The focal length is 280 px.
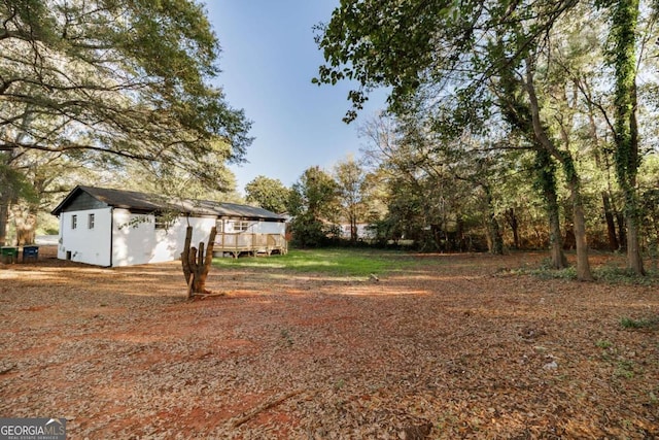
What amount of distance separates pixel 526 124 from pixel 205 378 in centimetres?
1105

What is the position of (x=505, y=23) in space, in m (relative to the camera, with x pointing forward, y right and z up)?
(2.88, 1.82, 2.03)

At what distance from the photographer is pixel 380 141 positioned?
19266mm

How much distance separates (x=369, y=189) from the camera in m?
25.9

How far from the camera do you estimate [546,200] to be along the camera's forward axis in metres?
9.91

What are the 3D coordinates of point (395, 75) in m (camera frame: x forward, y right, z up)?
(3.29, 0.78, 1.70)

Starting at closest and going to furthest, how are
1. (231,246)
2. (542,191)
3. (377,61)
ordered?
(377,61), (542,191), (231,246)

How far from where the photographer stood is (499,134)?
10234mm

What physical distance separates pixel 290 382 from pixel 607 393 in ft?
9.39

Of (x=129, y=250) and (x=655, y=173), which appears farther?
(x=129, y=250)

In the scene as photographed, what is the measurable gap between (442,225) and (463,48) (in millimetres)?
17552

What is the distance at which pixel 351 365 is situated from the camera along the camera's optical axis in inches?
126

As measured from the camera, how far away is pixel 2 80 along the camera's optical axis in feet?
21.1

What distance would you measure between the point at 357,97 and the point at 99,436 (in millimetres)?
4091

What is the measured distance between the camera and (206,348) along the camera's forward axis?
3.79m

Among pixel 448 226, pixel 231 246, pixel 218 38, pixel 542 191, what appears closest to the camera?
pixel 218 38

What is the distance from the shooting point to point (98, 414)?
2.38 meters

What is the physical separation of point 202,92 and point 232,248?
10.9 meters

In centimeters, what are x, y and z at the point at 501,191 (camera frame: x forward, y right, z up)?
(1283, 793, 133)

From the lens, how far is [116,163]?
34.6 feet

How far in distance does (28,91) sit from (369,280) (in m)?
11.2

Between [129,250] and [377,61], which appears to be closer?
[377,61]

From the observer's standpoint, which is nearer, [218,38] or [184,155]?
[218,38]
